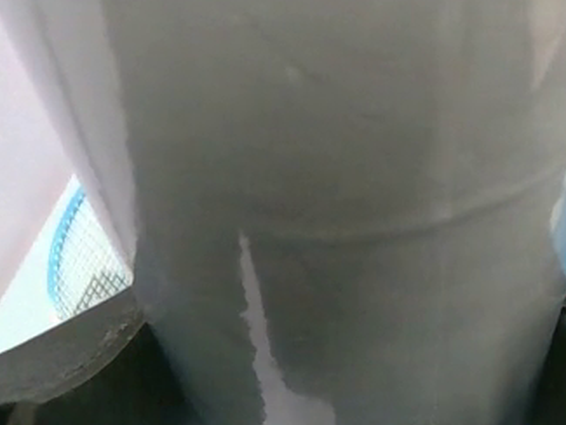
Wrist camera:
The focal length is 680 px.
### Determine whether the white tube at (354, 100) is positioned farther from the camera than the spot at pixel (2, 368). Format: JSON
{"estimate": false}

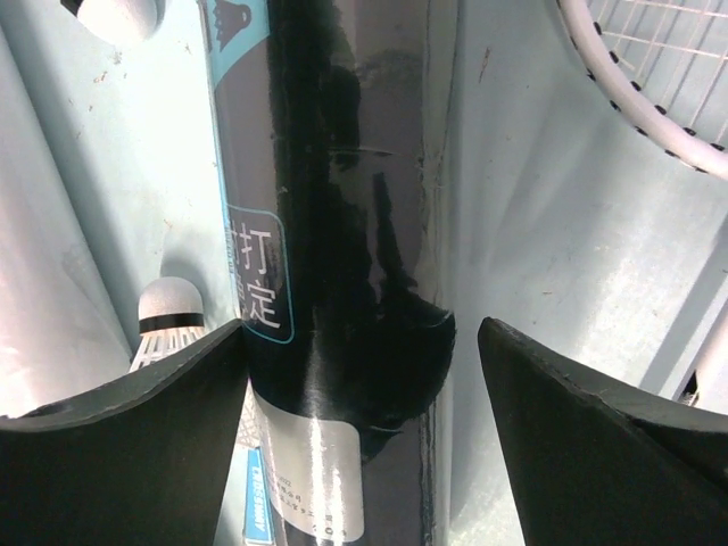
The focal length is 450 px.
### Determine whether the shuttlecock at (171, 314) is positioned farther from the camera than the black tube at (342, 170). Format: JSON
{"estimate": true}

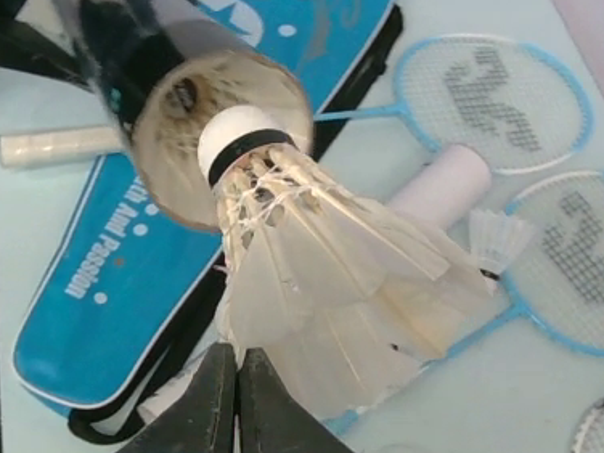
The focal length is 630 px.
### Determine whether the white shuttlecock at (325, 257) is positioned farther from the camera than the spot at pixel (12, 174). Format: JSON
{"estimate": false}

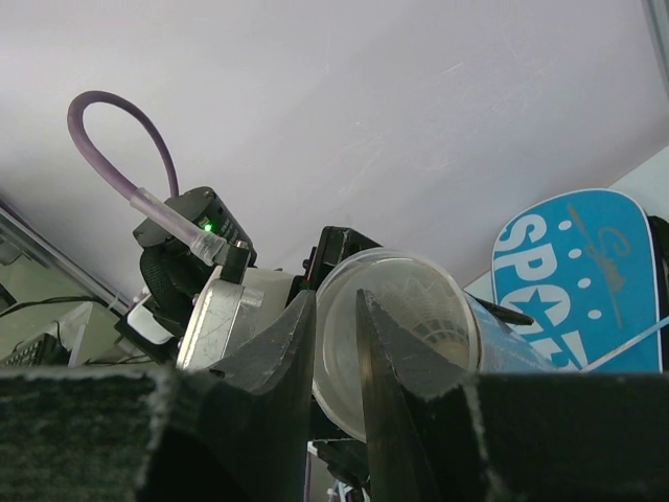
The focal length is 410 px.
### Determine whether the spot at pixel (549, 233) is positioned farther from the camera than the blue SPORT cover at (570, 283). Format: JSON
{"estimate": true}

